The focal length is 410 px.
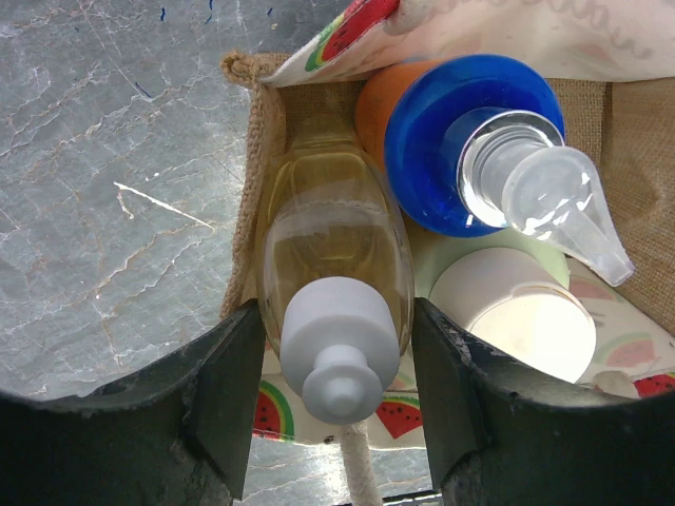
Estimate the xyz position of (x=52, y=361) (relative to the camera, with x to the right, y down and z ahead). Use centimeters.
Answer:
(-22.2, 8.3, 31.0)

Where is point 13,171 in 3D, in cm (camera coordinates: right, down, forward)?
(-20.6, -5.0, 25.3)

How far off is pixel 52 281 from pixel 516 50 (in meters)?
0.327

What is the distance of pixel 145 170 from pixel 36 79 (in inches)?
2.91

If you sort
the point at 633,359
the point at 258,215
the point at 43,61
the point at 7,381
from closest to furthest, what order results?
the point at 258,215, the point at 633,359, the point at 43,61, the point at 7,381

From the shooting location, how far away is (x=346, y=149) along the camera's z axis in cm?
12.9

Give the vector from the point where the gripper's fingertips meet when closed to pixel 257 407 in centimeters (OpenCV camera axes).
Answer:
(-3.0, 4.0, 0.7)

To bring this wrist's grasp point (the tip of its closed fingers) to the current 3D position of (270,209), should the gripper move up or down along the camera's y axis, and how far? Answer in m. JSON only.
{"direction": "up", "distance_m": 0.032}

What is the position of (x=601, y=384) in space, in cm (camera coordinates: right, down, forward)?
(10.7, 5.5, 16.9)

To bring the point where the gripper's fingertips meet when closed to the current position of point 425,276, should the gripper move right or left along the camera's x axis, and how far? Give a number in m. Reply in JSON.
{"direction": "right", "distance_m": 0.033}

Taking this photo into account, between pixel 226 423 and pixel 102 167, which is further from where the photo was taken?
pixel 102 167

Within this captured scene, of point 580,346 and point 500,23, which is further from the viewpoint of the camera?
point 500,23

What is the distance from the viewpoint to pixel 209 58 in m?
0.233

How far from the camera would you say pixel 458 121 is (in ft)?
0.369

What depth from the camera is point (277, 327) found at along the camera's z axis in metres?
0.120

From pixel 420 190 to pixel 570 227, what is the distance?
4.8cm

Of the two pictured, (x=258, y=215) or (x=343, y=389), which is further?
(x=258, y=215)

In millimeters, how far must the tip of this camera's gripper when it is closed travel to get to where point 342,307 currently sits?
50

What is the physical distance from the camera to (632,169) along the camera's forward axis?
22.5cm

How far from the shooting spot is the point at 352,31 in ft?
0.355

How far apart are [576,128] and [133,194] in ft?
0.932

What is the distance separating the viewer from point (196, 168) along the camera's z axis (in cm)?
25.7

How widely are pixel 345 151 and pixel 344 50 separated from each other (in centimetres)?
2.9

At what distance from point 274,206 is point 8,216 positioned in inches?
9.64

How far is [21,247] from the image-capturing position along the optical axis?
0.273m

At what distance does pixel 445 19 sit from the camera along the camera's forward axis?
174 millimetres

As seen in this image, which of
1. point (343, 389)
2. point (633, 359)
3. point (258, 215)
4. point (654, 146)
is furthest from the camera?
point (654, 146)
